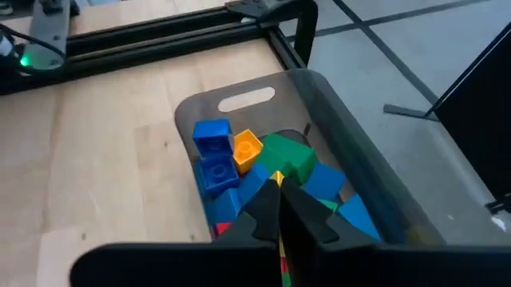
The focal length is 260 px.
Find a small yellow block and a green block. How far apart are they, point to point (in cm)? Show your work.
Small yellow block: pixel (247, 143), depth ≈ 23.9 cm
Green block: pixel (293, 151), depth ≈ 24.8 cm
Difference in the image plane ≈ 4.4 cm
Depth difference = 24.8 - 23.9 = 0.9 cm
Total distance = sqrt(difference in the image plane^2 + depth difference^2) = sqrt(4.4^2 + 0.9^2) = 4.5 cm
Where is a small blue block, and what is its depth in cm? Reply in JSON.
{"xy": [323, 184], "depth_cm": 24.5}
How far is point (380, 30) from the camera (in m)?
1.672
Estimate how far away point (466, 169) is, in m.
1.089
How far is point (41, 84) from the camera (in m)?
0.346
